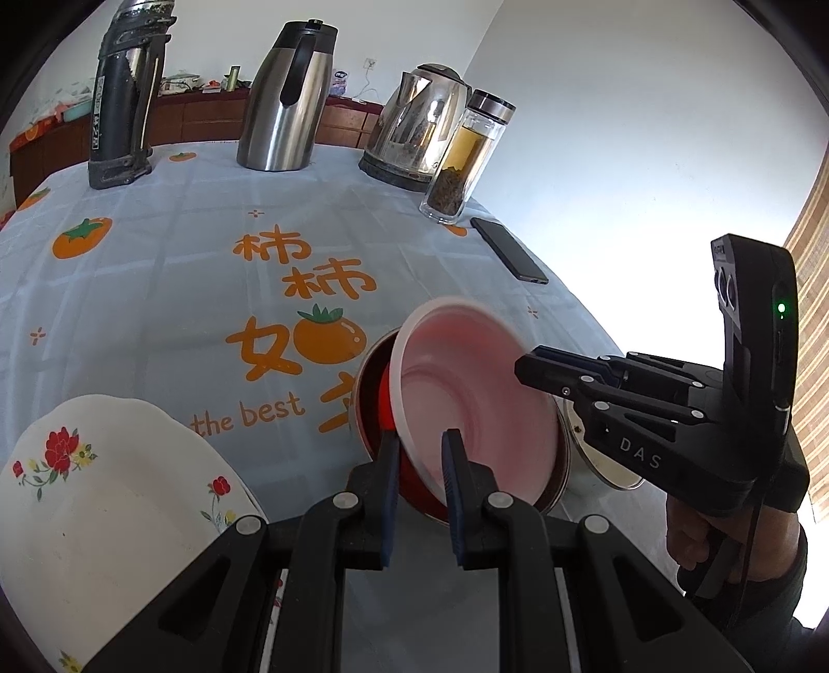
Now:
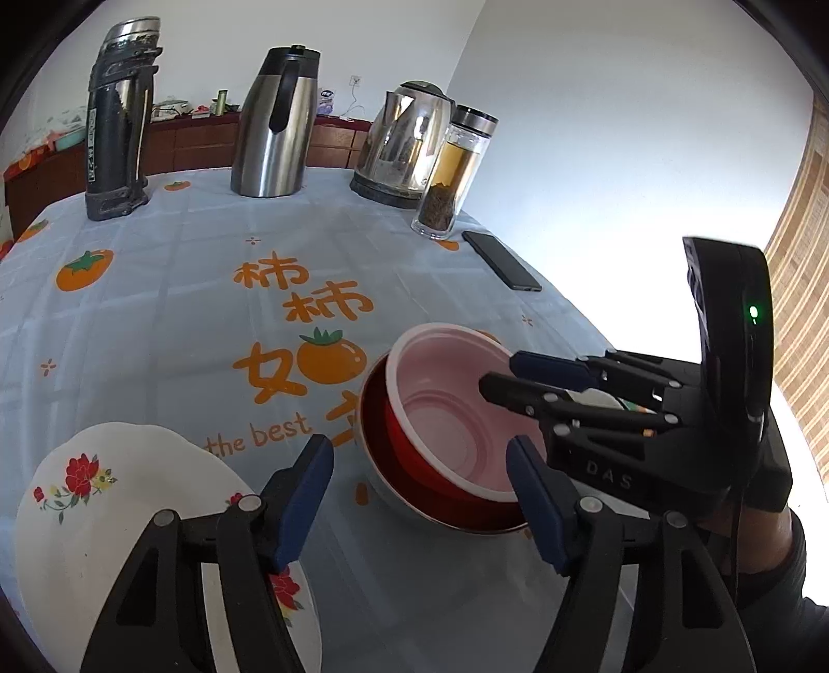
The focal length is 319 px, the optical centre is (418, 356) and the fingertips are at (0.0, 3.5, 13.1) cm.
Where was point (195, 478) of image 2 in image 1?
[177, 458]
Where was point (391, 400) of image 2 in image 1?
[392, 382]
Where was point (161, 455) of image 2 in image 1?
[144, 432]
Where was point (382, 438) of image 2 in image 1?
[379, 426]
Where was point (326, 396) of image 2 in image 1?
[321, 376]
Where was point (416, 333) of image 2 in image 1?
[431, 308]
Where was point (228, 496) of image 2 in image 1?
[211, 479]
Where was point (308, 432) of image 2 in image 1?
[300, 414]
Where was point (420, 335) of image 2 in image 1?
[435, 310]
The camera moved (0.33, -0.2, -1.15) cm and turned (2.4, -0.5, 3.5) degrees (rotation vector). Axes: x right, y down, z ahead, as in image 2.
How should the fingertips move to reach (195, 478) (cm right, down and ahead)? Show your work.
In image 1: (177, 458)
Lens distortion: too large to triangulate
Depth by eye ≈ 11.6 cm
Right of the camera ≈ -10.6 cm
Down from the camera ≈ 5.8 cm
From the fingertips = (right, down, depth) - fingertips = (-10.6, 5.8, 11.6) - (0.0, 3.5, 13.1) = (-10.6, 2.3, -1.5) cm
Would closing now pinch that exact spot? no
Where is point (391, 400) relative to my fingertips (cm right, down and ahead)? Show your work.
In image 1: (392, 382)
Lens distortion: small
With the camera's turn undone = (392, 382) rotated by (-2.4, 0.5, -3.5) degrees = (397, 397)
Disparity in x = 397 - 391 = 6 px, too small to triangulate
Depth by eye ≈ 14.5 cm
Right of the camera = (x - centre x) × depth / focal length = (391 - 418) × 14.5 / 319 = -1.2 cm
Down from the camera = (y - centre y) × depth / focal length = (400 - 356) × 14.5 / 319 = 2.0 cm
From the fingertips = (right, down, depth) - fingertips = (-1.2, 2.0, 14.5) - (0.0, 3.5, 13.1) = (-1.2, -1.5, 1.4) cm
Would closing now pinch that exact spot? no
